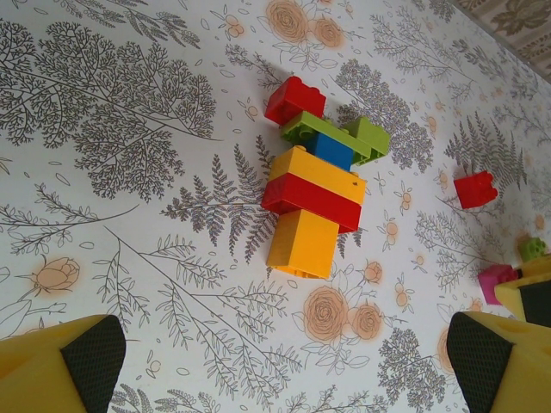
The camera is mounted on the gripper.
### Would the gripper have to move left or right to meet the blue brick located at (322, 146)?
That's right.

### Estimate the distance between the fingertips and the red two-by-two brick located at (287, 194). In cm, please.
About 12.9 centimetres straight-line.

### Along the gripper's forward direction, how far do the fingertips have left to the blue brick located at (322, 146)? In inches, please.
6.3 inches ahead.

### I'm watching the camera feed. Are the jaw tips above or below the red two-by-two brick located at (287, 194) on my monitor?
The jaw tips appear below the red two-by-two brick located at (287, 194) in the shot.

